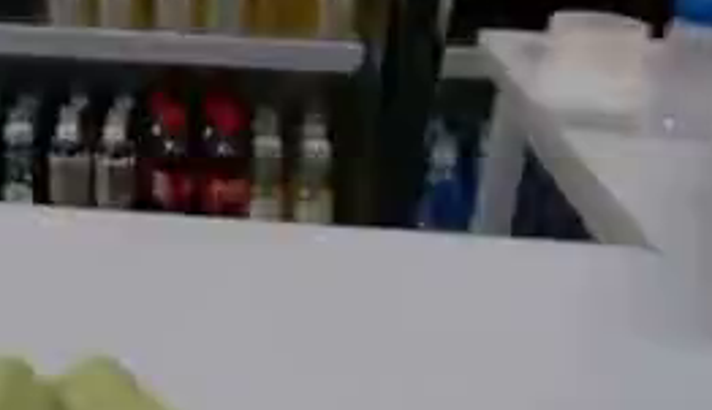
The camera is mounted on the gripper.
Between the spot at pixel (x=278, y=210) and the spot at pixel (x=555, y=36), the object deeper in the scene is the spot at pixel (x=278, y=210).
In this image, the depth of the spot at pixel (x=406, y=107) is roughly 1170 millimetres.
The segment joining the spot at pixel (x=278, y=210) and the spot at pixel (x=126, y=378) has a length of 935 millimetres.
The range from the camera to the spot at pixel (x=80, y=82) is 1396 millimetres.
